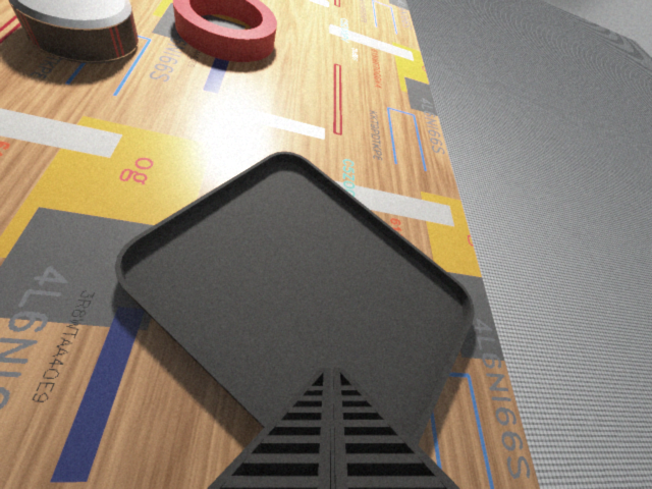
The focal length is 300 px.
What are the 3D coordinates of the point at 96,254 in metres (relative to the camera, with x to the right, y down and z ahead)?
(-0.143, 0.006, 0.188)

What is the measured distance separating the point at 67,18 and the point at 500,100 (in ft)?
7.703

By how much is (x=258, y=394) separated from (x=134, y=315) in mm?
86

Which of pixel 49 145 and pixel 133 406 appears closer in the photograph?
pixel 133 406

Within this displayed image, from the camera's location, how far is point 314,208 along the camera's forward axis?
25.2 centimetres

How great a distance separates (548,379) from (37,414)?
1.295m

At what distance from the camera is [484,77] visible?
2.098 metres

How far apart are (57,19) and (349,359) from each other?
1.102 ft

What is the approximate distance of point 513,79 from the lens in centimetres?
222.9

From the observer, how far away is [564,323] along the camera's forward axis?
3.811 feet

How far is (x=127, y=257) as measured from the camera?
186mm

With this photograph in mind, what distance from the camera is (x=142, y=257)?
19.2cm

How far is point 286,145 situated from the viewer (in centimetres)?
28.4

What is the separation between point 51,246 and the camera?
0.184m

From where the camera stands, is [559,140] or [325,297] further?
[559,140]

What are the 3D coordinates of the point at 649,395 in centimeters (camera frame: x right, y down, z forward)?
(117.8, 55.1, 110.1)

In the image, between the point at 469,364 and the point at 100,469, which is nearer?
the point at 100,469
